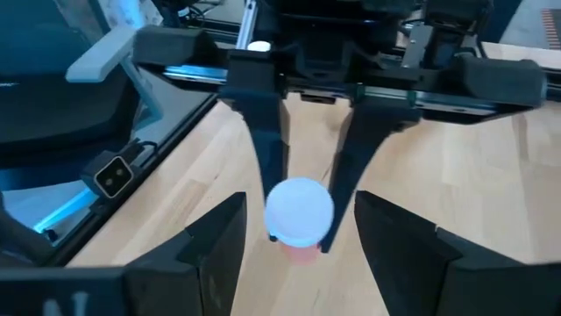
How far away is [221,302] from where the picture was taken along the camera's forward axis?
72 mm

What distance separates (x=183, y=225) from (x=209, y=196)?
5.0 cm

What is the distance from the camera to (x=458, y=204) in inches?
13.74

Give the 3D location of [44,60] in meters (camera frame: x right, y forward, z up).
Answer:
(-0.827, 0.993, 0.343)

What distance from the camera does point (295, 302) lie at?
0.918 ft

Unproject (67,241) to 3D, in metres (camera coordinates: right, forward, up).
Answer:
(-0.251, 0.335, -0.101)

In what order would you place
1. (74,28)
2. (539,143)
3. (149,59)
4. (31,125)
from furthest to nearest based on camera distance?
(74,28)
(31,125)
(539,143)
(149,59)

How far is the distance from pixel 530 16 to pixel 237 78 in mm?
3719

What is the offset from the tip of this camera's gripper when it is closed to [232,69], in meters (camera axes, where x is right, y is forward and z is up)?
(-0.032, 0.023, 0.059)

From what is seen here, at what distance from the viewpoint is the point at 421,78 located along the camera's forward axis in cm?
13.1

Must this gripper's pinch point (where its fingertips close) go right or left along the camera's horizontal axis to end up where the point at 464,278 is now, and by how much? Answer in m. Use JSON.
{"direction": "right", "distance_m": 0.027}

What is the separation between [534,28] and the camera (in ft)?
8.148

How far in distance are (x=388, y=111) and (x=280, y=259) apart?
0.229 m

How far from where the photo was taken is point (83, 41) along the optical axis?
97.9cm

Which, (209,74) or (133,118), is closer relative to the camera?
(209,74)

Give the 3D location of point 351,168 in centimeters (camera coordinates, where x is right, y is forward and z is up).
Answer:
(3.6, 13.8, -0.5)

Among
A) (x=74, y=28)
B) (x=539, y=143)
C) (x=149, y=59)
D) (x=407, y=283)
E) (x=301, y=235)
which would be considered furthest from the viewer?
(x=74, y=28)

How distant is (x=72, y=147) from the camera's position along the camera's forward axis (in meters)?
0.836

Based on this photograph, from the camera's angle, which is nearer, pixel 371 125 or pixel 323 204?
pixel 323 204

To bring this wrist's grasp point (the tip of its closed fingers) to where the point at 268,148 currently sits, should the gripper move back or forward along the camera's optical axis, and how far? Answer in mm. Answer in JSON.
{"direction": "forward", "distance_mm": 32}

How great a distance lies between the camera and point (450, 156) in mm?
404

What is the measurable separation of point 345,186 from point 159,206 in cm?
29.7

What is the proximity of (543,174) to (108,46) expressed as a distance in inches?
38.56

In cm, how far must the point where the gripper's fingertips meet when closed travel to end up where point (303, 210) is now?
0.5

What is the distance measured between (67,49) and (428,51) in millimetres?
1130

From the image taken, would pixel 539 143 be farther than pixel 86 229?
Yes

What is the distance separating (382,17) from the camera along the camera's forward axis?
0.385 ft
